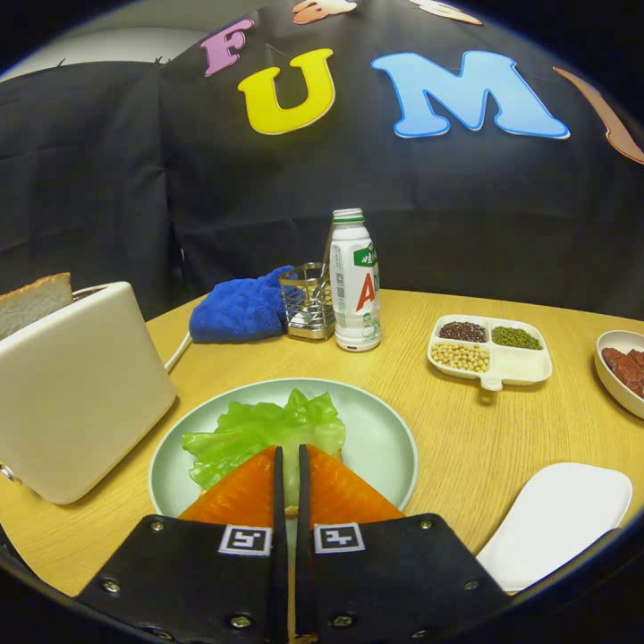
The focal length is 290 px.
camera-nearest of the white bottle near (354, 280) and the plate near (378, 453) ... The plate.
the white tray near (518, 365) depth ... 26 centimeters.
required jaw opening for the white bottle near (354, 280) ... 6 centimeters.
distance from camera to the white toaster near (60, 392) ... 18 centimeters.
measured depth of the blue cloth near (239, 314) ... 45 centimeters.
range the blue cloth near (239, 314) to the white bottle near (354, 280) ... 20 centimeters.
